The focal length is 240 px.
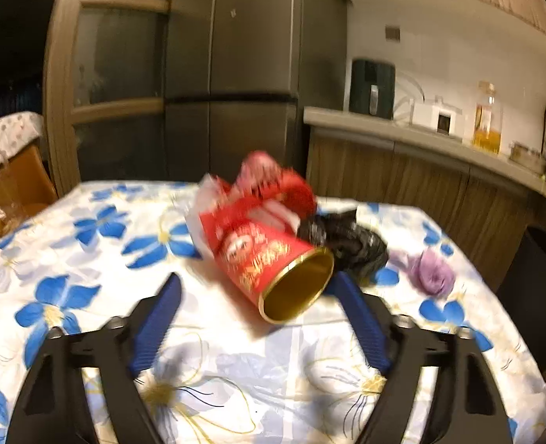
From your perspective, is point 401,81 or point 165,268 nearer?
point 165,268

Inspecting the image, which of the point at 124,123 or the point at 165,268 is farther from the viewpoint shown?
the point at 124,123

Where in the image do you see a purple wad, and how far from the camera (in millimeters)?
(431,274), 194 millimeters

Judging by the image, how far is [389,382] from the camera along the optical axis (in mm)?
49

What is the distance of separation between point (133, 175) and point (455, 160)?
4.683 ft

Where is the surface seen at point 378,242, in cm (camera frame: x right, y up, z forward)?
(9.5, -1.9, 20.0)

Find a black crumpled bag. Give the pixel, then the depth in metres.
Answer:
(349, 238), 0.196 metres

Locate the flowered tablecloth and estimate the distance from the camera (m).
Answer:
[68, 262], 0.183 m

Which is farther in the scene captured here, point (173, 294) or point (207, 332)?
point (207, 332)

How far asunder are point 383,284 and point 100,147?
1184 millimetres

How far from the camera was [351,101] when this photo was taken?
0.991 m

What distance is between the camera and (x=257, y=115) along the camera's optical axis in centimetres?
77.7

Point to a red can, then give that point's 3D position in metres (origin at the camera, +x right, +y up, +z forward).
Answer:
[267,266], at (-0.003, -0.026, 0.141)

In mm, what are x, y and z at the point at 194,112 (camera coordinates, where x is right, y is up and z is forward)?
(-334, 471, 915)

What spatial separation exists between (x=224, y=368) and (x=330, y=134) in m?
0.821

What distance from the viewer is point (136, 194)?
0.368 meters

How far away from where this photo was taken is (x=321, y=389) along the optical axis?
0.123 meters

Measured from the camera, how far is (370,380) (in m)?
0.126

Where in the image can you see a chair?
[9, 184]

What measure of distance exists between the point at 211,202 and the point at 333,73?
1.090m

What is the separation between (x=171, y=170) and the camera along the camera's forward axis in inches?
45.30

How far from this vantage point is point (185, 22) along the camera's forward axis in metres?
0.748
